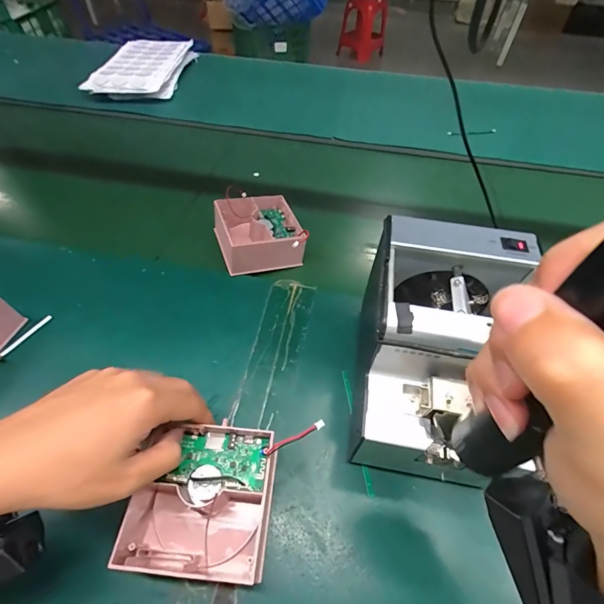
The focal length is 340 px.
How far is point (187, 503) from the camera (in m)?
0.255
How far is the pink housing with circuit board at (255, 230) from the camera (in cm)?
47.8
